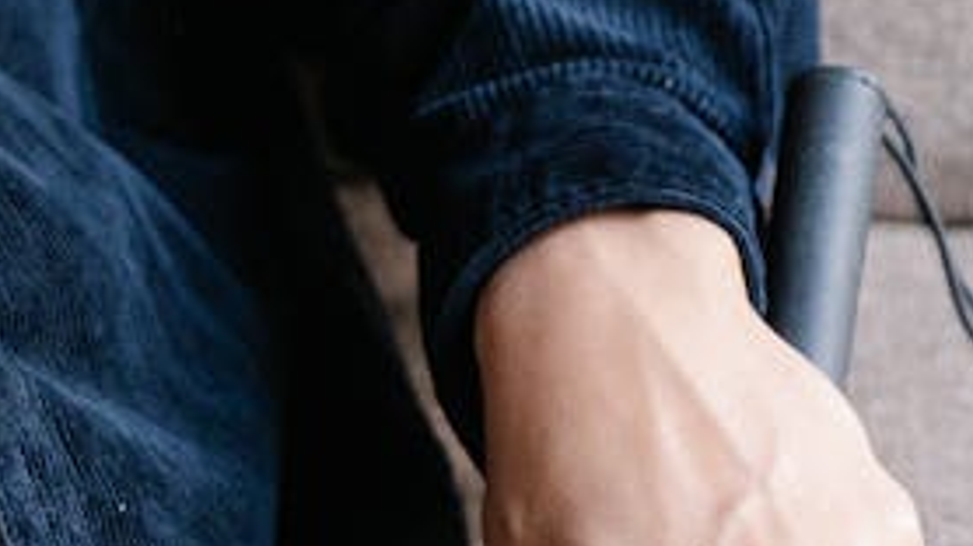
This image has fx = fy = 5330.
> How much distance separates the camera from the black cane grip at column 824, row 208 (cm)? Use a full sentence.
From the lens, the black cane grip at column 824, row 208 is about 129.3 cm away.
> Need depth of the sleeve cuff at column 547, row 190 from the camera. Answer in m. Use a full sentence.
From where the picture was taken, the sleeve cuff at column 547, row 190 is about 1.245 m away.
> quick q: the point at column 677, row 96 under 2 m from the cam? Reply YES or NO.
YES
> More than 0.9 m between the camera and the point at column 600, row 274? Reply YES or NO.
YES
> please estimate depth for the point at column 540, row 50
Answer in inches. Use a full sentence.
Along the camera's viewing axis, the point at column 540, row 50 is 50.2 in out.
